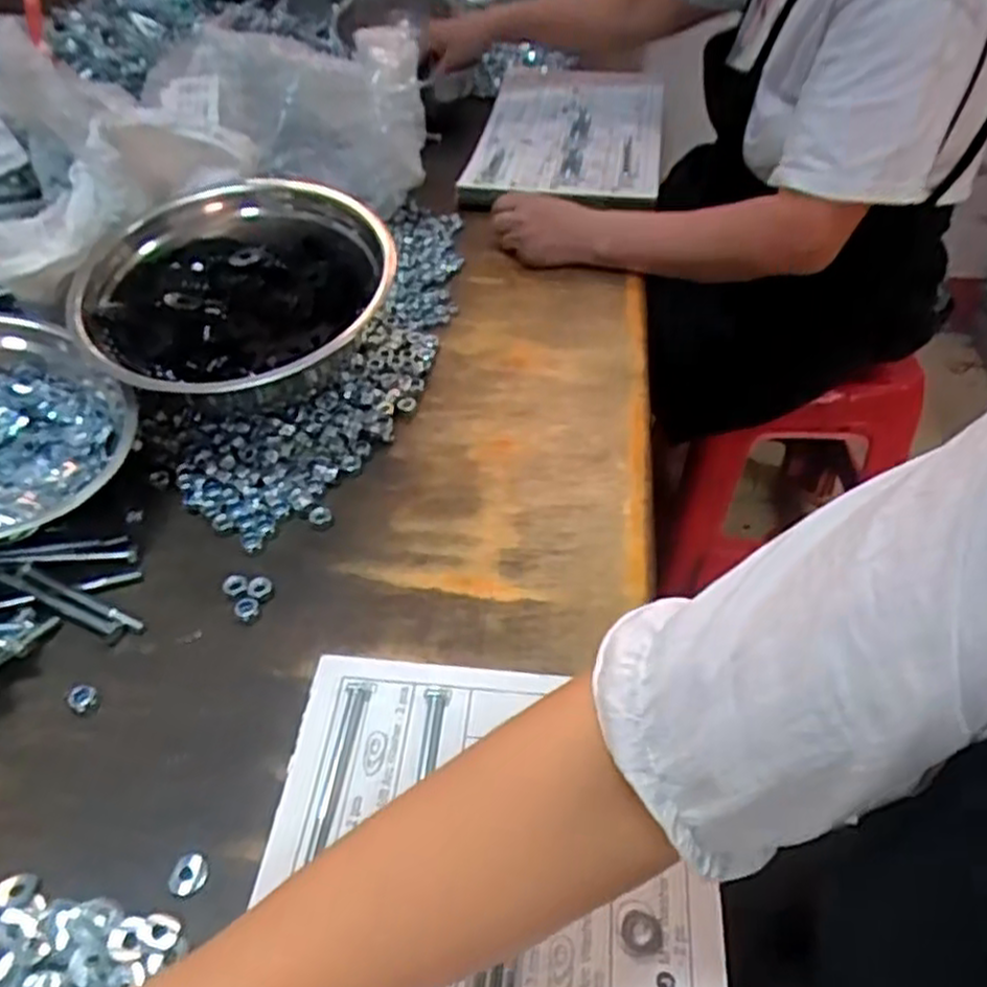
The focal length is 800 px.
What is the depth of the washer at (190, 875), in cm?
42.9
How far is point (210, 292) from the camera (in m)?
0.59
